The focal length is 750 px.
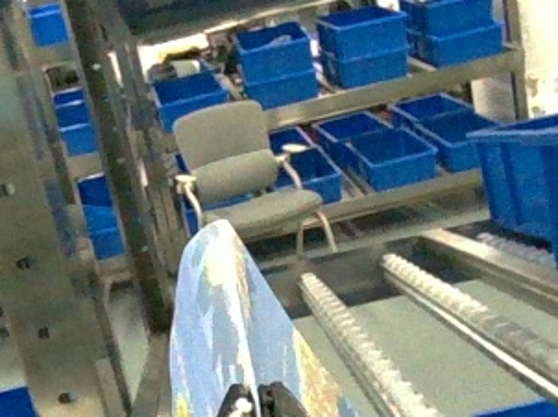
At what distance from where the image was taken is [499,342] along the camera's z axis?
0.835 meters

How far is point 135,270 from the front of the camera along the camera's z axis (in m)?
1.099

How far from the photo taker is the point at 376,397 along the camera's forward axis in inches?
30.55

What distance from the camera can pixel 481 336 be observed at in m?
0.889

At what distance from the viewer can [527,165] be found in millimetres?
1133
